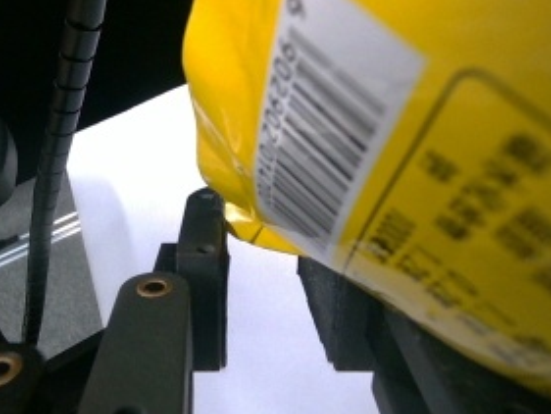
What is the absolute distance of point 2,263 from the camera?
107.0cm

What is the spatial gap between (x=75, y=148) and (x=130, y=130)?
4.8 centimetres

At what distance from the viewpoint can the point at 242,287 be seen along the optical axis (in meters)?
0.239

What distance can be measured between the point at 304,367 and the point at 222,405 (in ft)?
0.140

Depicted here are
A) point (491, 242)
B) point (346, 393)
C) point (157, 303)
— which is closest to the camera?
point (491, 242)

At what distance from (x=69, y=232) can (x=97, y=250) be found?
3.231ft

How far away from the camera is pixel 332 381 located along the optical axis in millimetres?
201

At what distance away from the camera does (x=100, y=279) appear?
252mm

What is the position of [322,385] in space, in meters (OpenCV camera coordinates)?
(0.021, 0.082, 0.200)

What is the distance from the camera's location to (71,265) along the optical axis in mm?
1067

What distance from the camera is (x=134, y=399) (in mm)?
50

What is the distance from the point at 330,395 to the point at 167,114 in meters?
0.241

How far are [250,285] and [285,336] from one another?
3.5 cm

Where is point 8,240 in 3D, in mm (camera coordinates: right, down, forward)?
(-744, 94, 1117)

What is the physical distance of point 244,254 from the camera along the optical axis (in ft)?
0.825

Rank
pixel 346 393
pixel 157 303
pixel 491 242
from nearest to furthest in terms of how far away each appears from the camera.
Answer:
pixel 491 242, pixel 157 303, pixel 346 393

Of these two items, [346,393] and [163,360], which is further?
[346,393]

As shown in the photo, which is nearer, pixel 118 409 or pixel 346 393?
pixel 118 409

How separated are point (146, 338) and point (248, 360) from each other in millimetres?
162

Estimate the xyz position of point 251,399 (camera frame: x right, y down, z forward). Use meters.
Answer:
(-0.011, 0.090, 0.200)

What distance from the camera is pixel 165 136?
0.323 meters

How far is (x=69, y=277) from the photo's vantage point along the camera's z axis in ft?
3.434
